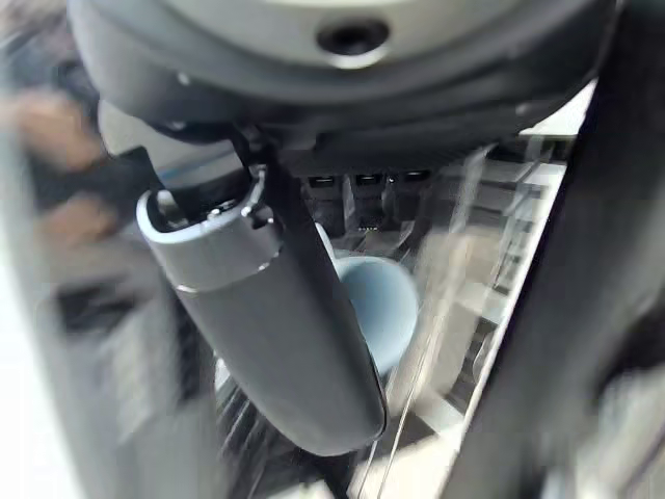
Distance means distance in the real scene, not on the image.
point-to-point distance the spot at pixel (337, 350)–the spot at pixel (56, 255): 7 in
distance from camera to the spot at pixel (64, 260): 7 in
range to the spot at pixel (56, 255): 6 in
camera-nearest of the spot at pixel (337, 350) and the spot at pixel (29, 339): The spot at pixel (337, 350)
